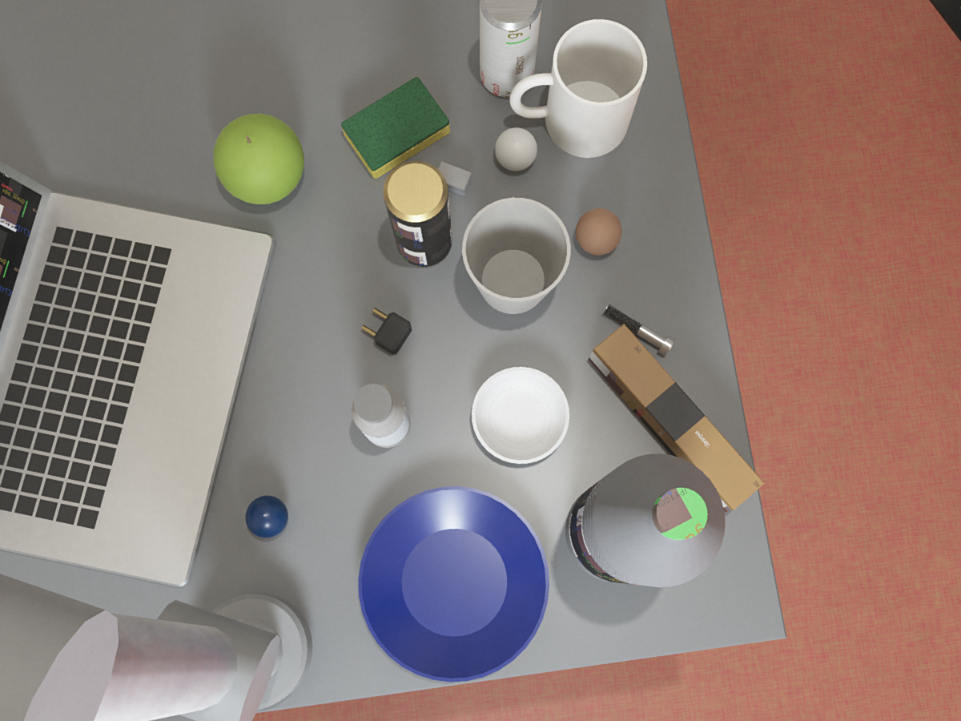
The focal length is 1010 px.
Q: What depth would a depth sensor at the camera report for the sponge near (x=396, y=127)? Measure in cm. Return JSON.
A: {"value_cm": 95.2}
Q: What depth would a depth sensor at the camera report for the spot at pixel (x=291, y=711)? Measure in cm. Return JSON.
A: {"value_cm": 152.1}
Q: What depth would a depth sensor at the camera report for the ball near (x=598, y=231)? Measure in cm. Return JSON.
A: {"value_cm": 91.4}
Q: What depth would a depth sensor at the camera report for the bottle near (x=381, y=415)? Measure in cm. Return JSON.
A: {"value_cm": 79.8}
